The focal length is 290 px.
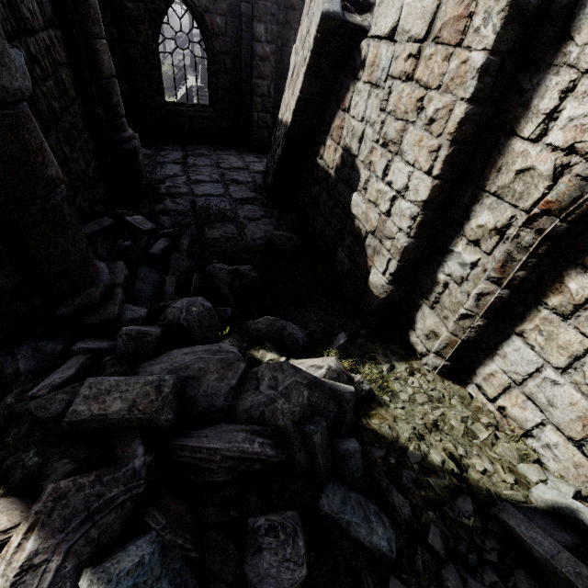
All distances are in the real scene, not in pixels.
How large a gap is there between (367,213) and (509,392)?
264 centimetres

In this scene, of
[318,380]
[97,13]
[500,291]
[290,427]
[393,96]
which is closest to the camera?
[290,427]

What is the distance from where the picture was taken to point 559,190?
221cm

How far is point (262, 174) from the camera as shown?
31.2ft

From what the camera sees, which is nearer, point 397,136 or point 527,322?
point 527,322

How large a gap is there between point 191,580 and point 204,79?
2830 centimetres

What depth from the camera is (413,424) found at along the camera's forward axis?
305cm

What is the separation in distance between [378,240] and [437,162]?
122 centimetres

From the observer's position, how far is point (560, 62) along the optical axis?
2.13m

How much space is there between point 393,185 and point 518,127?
48.7 inches

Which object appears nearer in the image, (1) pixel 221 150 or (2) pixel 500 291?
(2) pixel 500 291

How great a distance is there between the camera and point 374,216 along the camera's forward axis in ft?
12.6

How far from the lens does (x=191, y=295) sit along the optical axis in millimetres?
4477

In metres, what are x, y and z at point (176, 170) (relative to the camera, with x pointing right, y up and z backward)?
(-3.57, 3.76, -8.95)

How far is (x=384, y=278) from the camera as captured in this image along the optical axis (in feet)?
12.6

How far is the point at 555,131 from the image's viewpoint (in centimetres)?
222

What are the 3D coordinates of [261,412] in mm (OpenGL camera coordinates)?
(-249, -907, -2240)

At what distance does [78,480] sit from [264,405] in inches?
45.9

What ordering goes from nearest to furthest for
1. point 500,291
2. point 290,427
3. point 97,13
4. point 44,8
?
1. point 290,427
2. point 500,291
3. point 44,8
4. point 97,13

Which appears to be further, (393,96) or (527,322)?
(393,96)

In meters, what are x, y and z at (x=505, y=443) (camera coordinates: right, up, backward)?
(2.16, -1.52, -3.00)

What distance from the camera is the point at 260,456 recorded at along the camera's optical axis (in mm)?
1938

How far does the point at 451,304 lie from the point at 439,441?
1438mm
